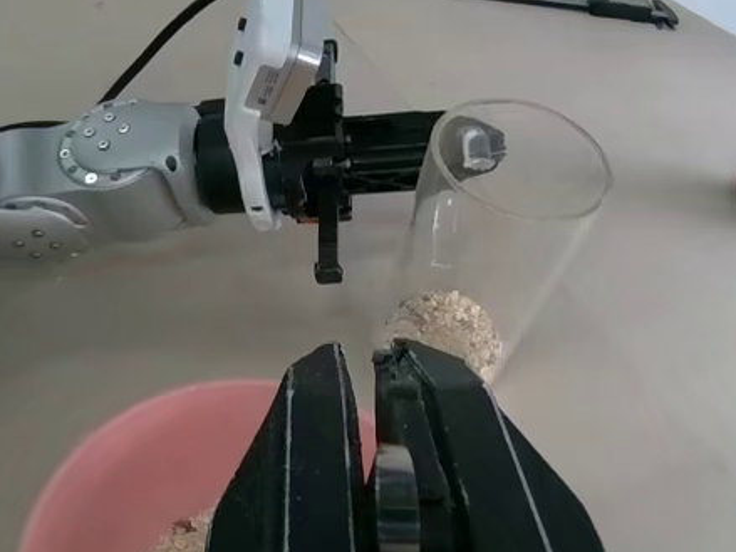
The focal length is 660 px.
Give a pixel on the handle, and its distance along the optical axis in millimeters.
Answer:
(396, 500), 61 millimeters

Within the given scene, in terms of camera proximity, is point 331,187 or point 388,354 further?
point 331,187

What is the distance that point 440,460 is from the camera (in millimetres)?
68

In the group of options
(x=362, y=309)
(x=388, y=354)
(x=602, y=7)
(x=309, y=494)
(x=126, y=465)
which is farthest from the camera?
(x=602, y=7)

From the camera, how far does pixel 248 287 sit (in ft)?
1.047

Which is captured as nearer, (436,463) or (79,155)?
(436,463)

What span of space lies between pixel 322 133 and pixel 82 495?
6.44 inches

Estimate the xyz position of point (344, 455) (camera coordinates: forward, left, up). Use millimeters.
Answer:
(66, 2, -18)

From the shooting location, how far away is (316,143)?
0.892 ft

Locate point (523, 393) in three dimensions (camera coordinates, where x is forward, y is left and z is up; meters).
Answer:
(0.321, -0.073, -0.056)

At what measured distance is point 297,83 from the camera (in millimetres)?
240

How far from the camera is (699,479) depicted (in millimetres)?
302

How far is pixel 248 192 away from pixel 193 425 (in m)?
0.097

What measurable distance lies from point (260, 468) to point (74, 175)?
0.781 feet

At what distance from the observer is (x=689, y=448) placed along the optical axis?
31.3cm

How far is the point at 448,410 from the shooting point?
0.072 meters

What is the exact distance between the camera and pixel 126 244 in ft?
1.084

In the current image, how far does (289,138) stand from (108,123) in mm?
79
